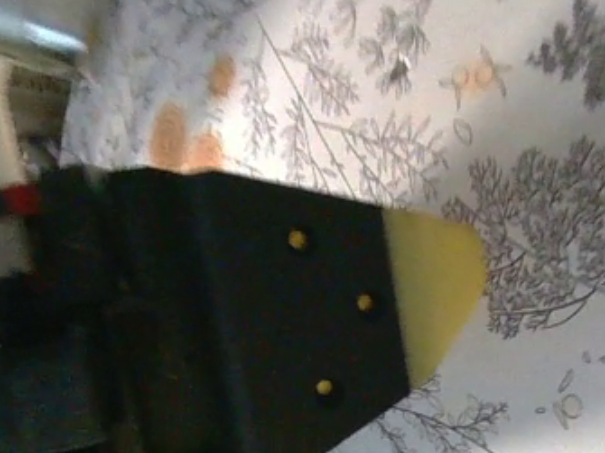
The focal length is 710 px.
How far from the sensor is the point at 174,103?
35.7 centimetres

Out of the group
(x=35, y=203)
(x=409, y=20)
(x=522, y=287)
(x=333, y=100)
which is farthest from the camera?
(x=333, y=100)

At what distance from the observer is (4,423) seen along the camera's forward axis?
4.16 inches

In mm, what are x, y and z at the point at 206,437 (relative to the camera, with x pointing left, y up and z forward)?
(17, -38, 127)

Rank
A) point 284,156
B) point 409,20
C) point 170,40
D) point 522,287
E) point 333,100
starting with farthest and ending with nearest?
point 170,40, point 284,156, point 333,100, point 409,20, point 522,287

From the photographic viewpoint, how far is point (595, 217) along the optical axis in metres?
0.176

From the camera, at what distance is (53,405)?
0.107 m

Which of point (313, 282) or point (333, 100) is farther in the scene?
point (333, 100)

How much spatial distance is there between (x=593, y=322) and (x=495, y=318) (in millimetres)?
31

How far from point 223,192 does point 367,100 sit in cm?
13.5

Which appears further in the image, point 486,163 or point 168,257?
point 486,163

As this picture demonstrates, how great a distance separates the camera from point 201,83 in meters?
0.337

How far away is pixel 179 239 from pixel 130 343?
20 mm

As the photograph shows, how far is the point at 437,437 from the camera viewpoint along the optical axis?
21.5 centimetres

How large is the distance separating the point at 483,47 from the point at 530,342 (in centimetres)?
8.6

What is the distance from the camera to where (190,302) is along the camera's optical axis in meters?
0.125

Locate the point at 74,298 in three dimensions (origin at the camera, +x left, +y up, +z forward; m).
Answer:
(0.038, -0.012, 0.120)

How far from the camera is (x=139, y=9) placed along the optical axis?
0.392m

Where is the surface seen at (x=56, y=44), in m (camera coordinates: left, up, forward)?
(0.044, 0.033, 0.131)

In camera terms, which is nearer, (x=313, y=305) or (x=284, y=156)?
(x=313, y=305)

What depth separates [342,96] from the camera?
25.6 centimetres

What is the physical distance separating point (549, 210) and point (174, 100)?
22.2cm
